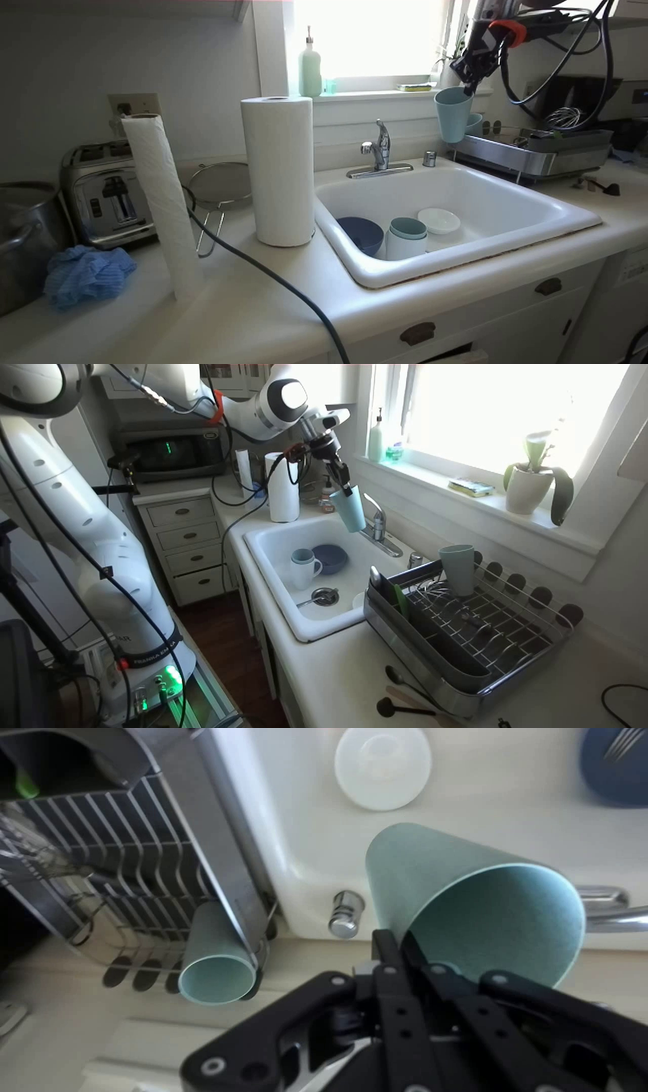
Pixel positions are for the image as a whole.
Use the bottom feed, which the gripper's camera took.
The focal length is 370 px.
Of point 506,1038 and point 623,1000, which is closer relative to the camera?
point 506,1038

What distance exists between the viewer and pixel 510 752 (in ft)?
1.730

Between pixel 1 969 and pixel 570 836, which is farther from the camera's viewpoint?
pixel 1 969

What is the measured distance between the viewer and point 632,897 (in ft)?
1.950

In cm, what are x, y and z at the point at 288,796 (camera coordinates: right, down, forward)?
(-5.6, -17.6, 56.9)

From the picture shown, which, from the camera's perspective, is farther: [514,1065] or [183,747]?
[183,747]

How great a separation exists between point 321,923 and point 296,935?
0.198 ft

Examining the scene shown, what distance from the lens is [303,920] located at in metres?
0.604

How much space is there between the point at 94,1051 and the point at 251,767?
0.482 metres

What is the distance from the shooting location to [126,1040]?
0.564m

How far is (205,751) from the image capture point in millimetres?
411

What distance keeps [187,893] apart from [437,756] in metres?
0.416

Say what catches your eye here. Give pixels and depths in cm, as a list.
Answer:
- cup (425, 865): 17.2 cm

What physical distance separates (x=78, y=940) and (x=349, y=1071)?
0.688 m

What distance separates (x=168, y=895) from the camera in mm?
537

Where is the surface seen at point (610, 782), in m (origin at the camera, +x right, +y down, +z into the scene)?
(0.397, -0.180, 0.519)

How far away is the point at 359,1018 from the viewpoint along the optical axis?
12.3 centimetres

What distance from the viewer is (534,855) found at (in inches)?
24.38
